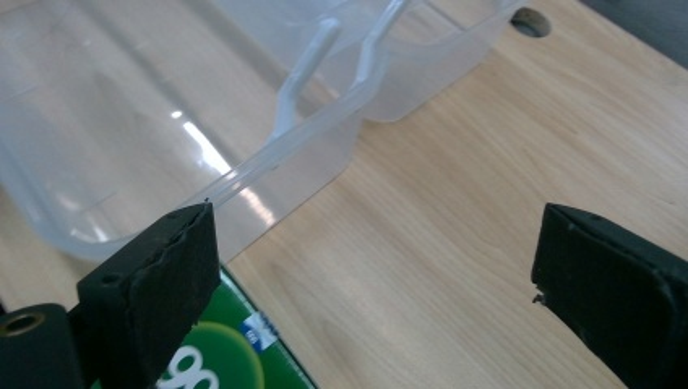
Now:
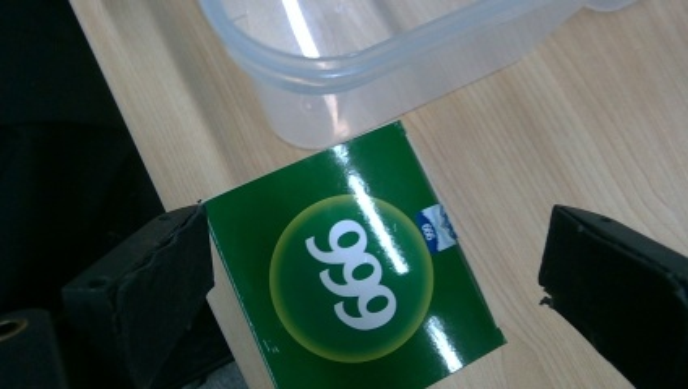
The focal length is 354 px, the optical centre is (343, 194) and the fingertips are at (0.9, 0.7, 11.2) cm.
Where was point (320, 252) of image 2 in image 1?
[163, 381]
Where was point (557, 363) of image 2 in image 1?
out of view
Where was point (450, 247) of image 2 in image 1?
[272, 343]
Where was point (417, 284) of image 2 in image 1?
[251, 383]
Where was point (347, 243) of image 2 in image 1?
[185, 367]
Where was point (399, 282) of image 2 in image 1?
[235, 385]
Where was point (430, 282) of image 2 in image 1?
[261, 379]
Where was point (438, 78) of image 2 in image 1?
[282, 197]
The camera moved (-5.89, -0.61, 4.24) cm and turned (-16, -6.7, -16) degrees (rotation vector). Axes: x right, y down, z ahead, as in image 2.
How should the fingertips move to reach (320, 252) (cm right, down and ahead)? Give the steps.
In image 1: (163, 381)
Lens distortion: small
With the camera's turn undone = (163, 381) rotated by (16, 6.7, 16) degrees = (198, 221)
Parallax in x = 198 − 320 = -122 px
Pixels from centre = 198 − 343 = -145 px
Depth = (focal length × move right − pixels from centre × move ahead) ÷ parallax = (354 × (-5.89) − (-145) × 4.24) ÷ (-122) = (-2085.06 − (-614.8)) ÷ (-122) = -1470.26 ÷ (-122) = 12.1 cm
Right of the camera = (x − centre x) × depth ÷ focal length = (320 − 343) × 12.1 ÷ 354 = -0.8 cm
Down from the camera = (y − centre y) × depth ÷ focal length = (252 − 194) × 12.1 ÷ 354 = 2.0 cm
Offset = (right, down, depth) − fingertips = (-0.8, 2.0, 12.1) − (0.9, 0.7, 11.2) = (-1.7, 1.3, 0.9) cm
Would the fingertips close on that exact spot? maybe
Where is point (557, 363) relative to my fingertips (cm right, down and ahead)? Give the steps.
In image 1: out of view, so can't triangulate
Estimated depth ≈ 19.3 cm
Right of the camera ≈ 11.8 cm
Down from the camera ≈ 9.4 cm
Offset = (right, down, depth) − fingertips = (11.8, 9.4, 19.3) − (0.9, 0.7, 11.2) = (10.9, 8.7, 8.1) cm
Would the fingertips close on that exact spot? no
